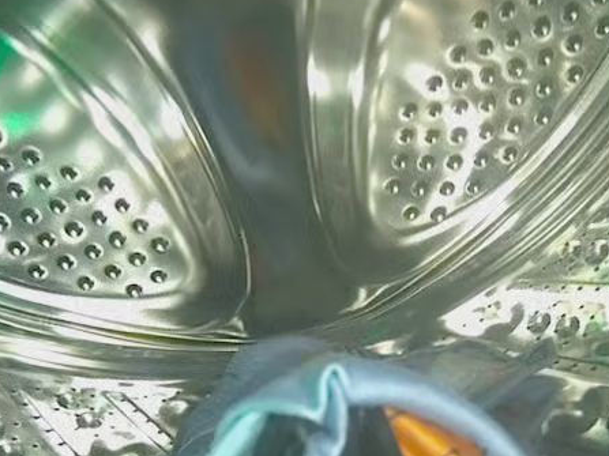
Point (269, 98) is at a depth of 33.3 centimetres.
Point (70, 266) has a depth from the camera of 38.8 centimetres.
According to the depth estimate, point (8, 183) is 35.6 centimetres from the camera.
